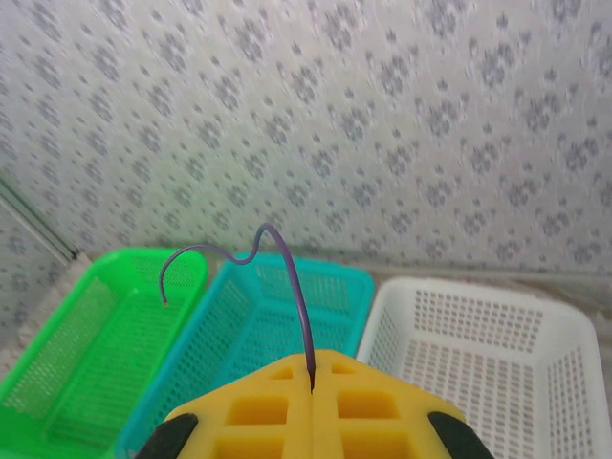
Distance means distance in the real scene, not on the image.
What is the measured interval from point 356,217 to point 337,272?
0.376 ft

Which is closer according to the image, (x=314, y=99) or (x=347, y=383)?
(x=347, y=383)

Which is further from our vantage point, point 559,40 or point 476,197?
point 476,197

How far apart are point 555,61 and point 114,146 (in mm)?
668

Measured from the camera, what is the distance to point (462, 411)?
19.69 inches

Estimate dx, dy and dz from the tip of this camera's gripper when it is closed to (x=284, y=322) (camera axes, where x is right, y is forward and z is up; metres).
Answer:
(-0.041, 0.567, -0.128)

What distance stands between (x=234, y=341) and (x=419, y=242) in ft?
1.206

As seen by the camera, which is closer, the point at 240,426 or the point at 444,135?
the point at 240,426

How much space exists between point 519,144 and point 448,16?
19.5cm

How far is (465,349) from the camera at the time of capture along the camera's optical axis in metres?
0.556

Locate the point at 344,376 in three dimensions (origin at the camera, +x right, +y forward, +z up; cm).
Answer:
(0.8, 7.7, -3.0)

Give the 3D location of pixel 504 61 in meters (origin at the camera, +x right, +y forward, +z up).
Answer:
(0.224, 0.421, 0.192)

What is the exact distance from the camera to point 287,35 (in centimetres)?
45.5

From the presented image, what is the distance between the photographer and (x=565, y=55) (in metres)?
0.403

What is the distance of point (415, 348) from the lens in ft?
1.886

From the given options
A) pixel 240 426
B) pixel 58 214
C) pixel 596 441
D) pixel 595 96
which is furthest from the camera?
pixel 58 214

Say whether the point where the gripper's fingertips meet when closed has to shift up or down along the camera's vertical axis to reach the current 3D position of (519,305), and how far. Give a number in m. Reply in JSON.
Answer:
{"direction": "down", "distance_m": 0.065}

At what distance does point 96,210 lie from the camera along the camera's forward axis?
2.680 feet

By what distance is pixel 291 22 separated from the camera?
0.443m

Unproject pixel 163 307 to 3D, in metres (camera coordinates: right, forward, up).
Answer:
(-0.285, 0.740, -0.154)

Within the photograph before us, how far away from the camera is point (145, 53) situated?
514 mm

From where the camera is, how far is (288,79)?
1.630 feet

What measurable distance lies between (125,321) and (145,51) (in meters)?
0.503

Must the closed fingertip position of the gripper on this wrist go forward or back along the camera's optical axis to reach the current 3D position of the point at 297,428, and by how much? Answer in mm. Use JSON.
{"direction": "back", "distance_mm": 34}

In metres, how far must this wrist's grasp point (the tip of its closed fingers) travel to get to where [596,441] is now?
0.447

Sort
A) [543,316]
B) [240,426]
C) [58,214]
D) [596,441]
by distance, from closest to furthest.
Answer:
[240,426]
[596,441]
[543,316]
[58,214]

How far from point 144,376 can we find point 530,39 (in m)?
0.735
